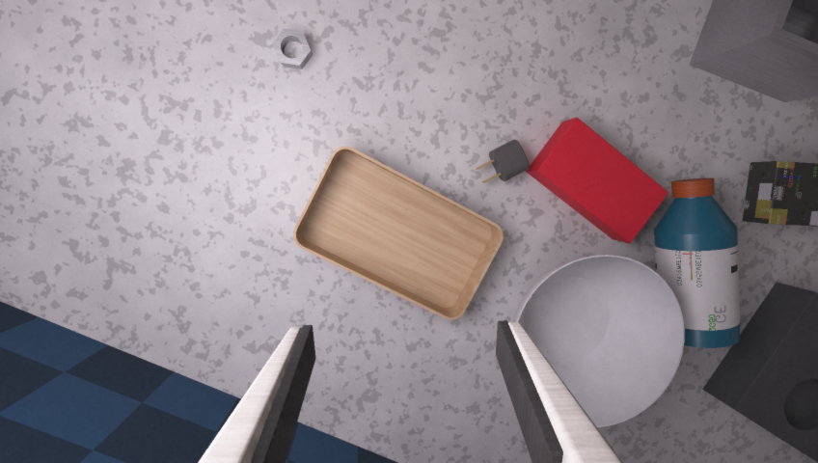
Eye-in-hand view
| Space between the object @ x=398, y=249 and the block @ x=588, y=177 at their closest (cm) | 5.4 |
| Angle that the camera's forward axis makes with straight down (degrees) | 8 |
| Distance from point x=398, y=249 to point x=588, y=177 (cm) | 16.8 |
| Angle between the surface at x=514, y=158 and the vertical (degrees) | 90 |
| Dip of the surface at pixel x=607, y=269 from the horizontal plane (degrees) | 61 |
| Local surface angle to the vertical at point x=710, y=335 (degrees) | 69 |
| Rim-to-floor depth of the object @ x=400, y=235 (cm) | 2.8 |
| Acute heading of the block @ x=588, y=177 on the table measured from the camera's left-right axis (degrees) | 36 |
